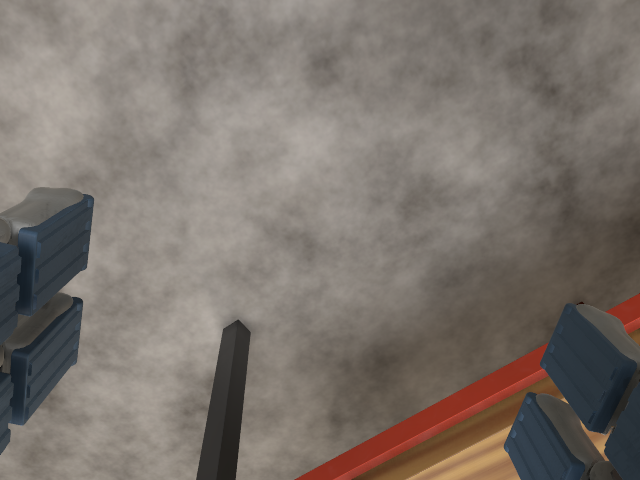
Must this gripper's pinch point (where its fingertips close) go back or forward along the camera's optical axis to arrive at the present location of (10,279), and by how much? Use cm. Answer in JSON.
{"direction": "back", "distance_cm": 4.7}

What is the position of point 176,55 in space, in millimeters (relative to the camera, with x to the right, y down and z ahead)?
(-338, -434, 1313)

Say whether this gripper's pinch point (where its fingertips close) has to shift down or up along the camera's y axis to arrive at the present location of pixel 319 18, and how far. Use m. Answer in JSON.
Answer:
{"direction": "up", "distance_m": 0.537}

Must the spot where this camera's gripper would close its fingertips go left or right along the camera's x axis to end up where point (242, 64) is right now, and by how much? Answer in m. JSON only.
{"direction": "left", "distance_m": 0.184}

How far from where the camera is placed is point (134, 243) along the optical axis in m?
1.524

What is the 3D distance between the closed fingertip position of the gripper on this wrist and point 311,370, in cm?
164.8

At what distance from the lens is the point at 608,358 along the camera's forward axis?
0.122 m

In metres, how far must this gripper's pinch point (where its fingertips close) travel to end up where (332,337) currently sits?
1.574

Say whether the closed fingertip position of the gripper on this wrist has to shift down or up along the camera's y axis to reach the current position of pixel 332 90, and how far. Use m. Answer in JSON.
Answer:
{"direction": "up", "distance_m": 0.390}

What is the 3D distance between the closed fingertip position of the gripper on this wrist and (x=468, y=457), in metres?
0.695

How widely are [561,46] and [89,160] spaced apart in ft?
3.936

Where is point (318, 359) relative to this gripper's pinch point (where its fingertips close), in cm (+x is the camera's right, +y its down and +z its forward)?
(-0.4, 34.7, 158.4)

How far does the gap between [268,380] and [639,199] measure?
120.3 centimetres

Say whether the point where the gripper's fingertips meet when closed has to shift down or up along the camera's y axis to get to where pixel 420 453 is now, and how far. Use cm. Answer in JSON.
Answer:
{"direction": "down", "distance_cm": 27.7}

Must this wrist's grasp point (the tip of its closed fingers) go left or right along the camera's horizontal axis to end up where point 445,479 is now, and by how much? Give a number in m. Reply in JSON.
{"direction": "right", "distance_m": 0.174}

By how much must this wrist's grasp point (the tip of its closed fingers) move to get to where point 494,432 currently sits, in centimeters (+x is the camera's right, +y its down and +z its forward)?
(23.2, 23.1, 59.3)

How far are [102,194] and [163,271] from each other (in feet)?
0.878

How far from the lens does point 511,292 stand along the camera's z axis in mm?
1657

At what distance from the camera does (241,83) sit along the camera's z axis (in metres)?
1.349

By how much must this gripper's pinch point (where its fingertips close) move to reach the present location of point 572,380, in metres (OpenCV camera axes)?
(0.061, 0.010, -0.013)
